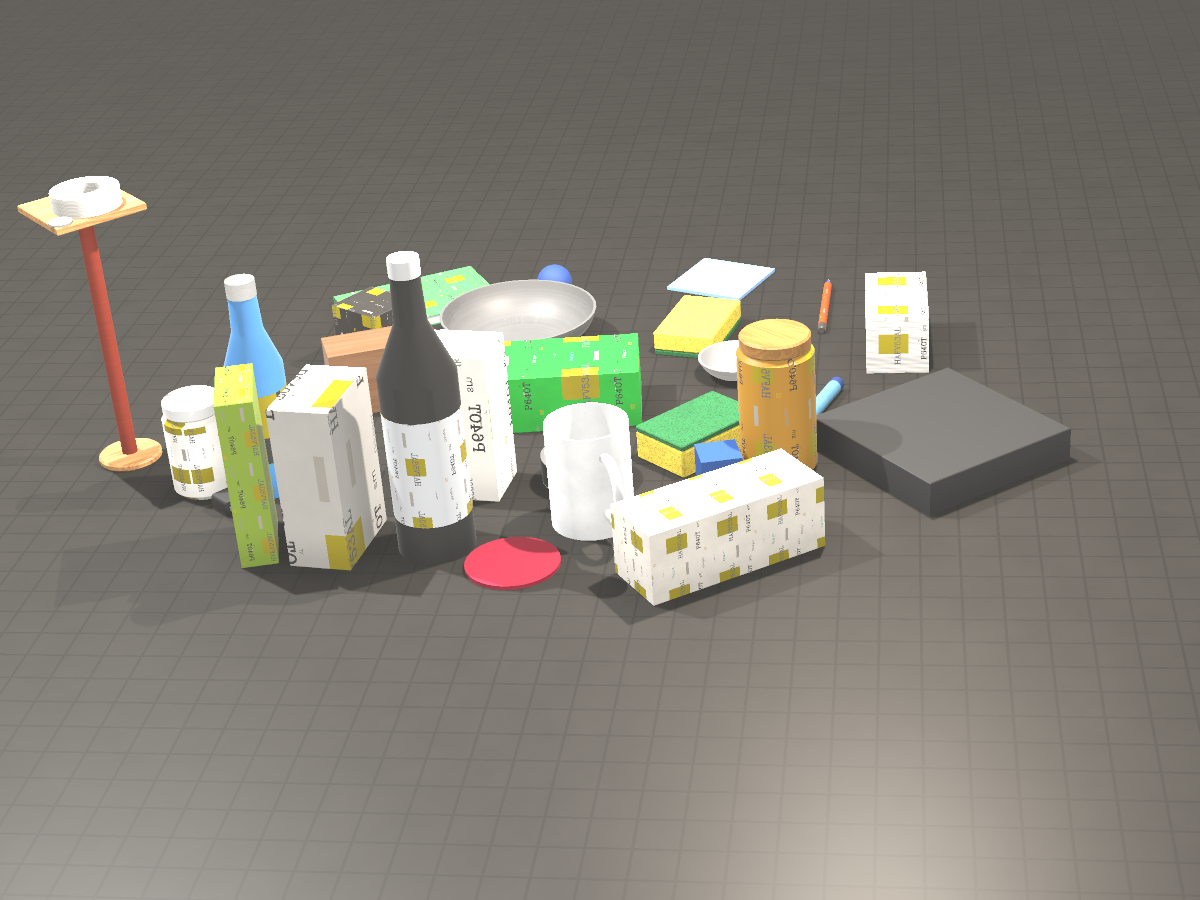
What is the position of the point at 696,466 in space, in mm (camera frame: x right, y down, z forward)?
(97, 17, 2082)

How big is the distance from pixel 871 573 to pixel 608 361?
0.44m

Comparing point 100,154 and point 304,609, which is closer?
point 304,609

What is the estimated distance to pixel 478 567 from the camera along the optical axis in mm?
1968

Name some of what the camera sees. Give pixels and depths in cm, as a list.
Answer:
- mug (587, 467): 196.9 cm
- marker (828, 394): 222.0 cm

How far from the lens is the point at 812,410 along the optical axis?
6.763 feet

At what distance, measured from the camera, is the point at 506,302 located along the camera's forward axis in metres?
2.48

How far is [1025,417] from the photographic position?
6.860ft

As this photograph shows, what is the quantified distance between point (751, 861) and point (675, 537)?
39.0 cm

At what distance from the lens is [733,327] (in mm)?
2410

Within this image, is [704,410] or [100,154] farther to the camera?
[100,154]

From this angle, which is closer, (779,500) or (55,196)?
(779,500)

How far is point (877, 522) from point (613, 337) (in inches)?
16.37

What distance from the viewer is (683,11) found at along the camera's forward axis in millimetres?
3620

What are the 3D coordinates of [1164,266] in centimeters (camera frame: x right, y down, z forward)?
(67.7, -22.0, 249.2)

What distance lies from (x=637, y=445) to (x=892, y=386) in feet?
1.01

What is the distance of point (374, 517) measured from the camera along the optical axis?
6.685 feet

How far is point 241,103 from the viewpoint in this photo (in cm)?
332.9
